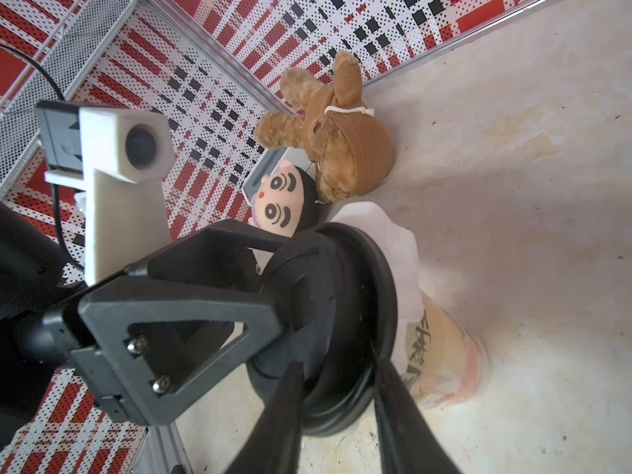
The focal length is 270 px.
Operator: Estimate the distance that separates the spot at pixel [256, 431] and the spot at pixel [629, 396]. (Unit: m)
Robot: 0.226 m.
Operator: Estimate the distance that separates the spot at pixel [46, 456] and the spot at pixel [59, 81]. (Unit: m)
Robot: 0.632 m.
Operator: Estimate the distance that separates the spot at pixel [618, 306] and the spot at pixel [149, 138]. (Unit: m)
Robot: 0.309 m.
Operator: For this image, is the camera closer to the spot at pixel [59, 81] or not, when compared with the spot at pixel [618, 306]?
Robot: No.
